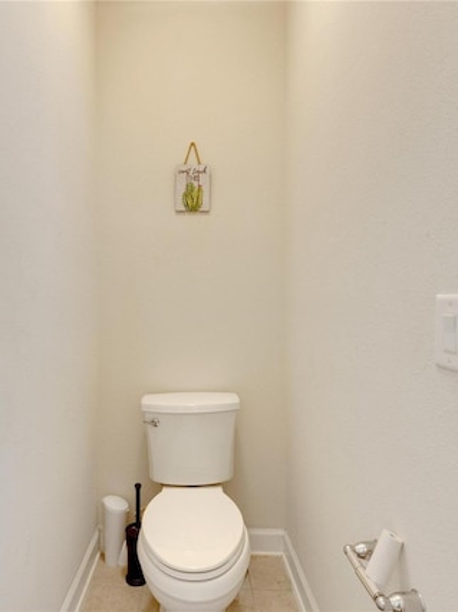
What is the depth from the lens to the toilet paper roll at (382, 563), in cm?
72.9
